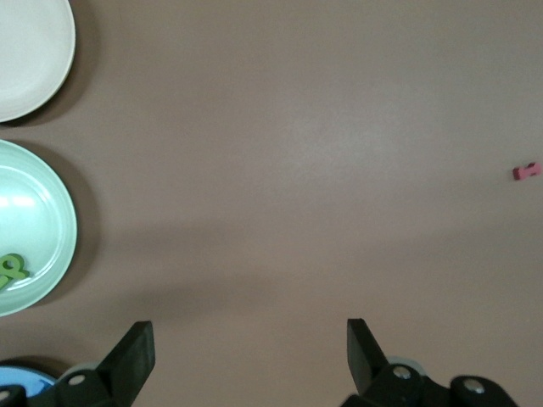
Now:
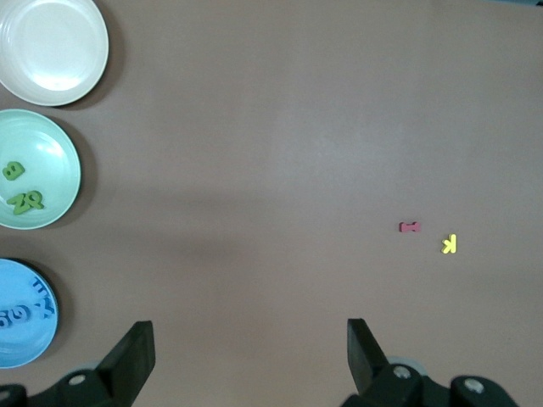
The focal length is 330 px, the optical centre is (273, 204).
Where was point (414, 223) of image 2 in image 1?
[532, 165]
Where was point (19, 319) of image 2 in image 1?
out of view
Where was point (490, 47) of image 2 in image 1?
out of view
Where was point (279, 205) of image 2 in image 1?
[360, 185]
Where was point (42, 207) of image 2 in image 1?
[28, 274]
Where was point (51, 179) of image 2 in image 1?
[31, 230]
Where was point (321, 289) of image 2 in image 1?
[438, 281]
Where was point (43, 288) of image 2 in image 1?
hidden
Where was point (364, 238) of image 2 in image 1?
[475, 200]
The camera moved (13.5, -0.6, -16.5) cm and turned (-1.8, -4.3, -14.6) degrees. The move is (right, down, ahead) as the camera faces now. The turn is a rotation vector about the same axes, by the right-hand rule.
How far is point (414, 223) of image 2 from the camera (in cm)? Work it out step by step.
In image 1: (532, 165)
Lens distortion: small
Corrected for the turn = (532, 165) rotated by (1.8, 4.3, 14.6) degrees = (578, 226)
Parallax in x = 578 − 414 = 164 px
Pixels from centre = 578 − 273 = 305 px
Depth = (focal length × move right − pixels from centre × move ahead) / parallax = (330 × 13.5 − 305 × (-16.5)) / 164 = (4455 − (-5032.5)) / 164 = 9487.5 / 164 = 57.9 cm
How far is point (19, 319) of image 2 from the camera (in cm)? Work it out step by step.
In image 1: out of view, so can't triangulate
Depth ≈ 58.2 cm
